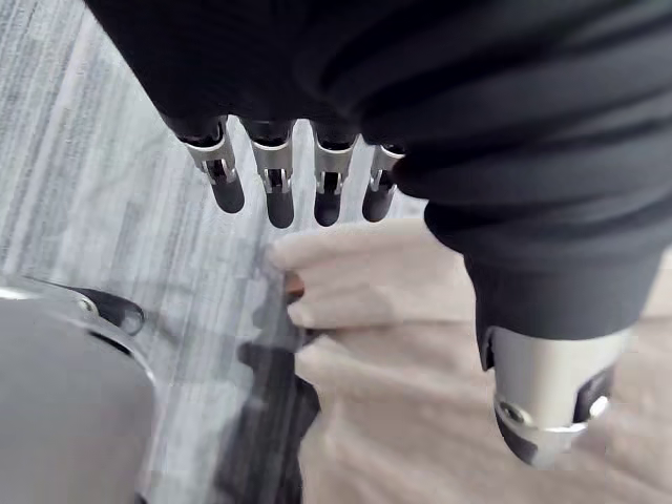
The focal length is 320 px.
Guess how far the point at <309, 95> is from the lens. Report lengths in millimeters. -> Roughly 76 mm.
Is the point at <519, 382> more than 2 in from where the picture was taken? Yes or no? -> Yes
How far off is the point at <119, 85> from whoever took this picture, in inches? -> 22.4 in or so.
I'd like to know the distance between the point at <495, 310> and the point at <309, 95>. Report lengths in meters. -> 0.067 m or so.
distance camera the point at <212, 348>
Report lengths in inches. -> Its depth is about 23.7 in.
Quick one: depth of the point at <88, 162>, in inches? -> Estimated at 22.0 in.
